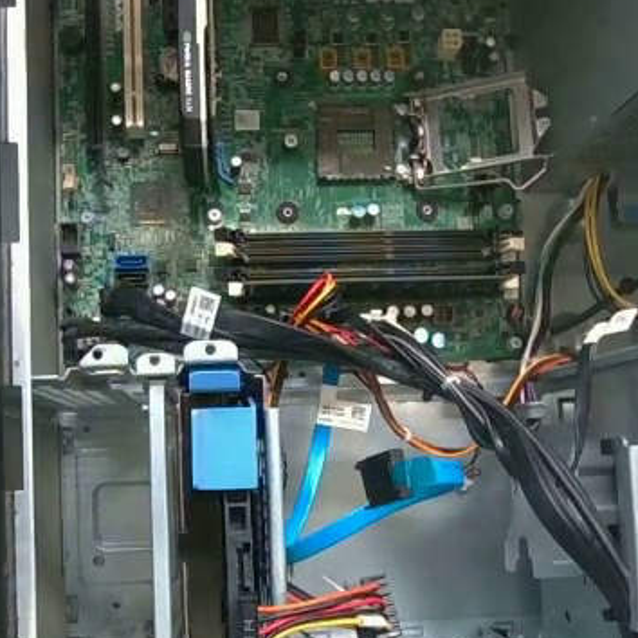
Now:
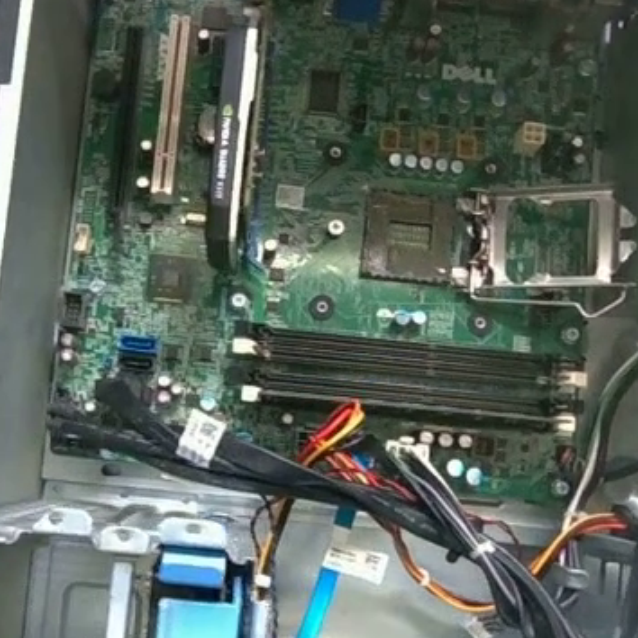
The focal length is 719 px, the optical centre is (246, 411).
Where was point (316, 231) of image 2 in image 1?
[274, 146]
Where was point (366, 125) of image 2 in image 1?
[306, 49]
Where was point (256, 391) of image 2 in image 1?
[241, 286]
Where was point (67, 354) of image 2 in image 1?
[70, 277]
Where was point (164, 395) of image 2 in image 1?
[160, 301]
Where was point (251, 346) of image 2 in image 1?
[231, 249]
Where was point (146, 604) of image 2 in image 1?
[179, 423]
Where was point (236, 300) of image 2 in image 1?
[212, 214]
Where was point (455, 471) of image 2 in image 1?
[421, 338]
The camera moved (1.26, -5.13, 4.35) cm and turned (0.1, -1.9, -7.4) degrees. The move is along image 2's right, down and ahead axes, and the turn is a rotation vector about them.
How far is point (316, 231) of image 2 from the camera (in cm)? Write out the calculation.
In image 1: (274, 146)
Lens distortion: small
Without the rotation = (274, 146) rotated by (-0.1, 1.9, 7.4) degrees = (332, 154)
Disparity in y = 154 - 231 = -77 px
Pixels from centre = 154 - 411 = -257 px
Depth = (focal length * move down - pixels from centre * move ahead) / disparity = (719 * (-5.13) - (-257) * 4.35) / (-77) = (-3688.47 - (-1117.95)) / (-77) = -2570.52 / (-77) = 33.4 cm
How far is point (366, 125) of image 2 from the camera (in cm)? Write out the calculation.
In image 1: (306, 49)
Lens distortion: small
Without the rotation = (306, 49) rotated by (-0.1, 1.9, 7.4) degrees = (376, 61)
Disparity in y = 61 - 125 = -64 px
Pixels from centre = 61 - 411 = -350 px
Depth = (focal length * move down - pixels from centre * move ahead) / disparity = (719 * (-5.13) - (-350) * 4.35) / (-64) = (-3688.47 - (-1522.5)) / (-64) = -2165.97 / (-64) = 33.8 cm
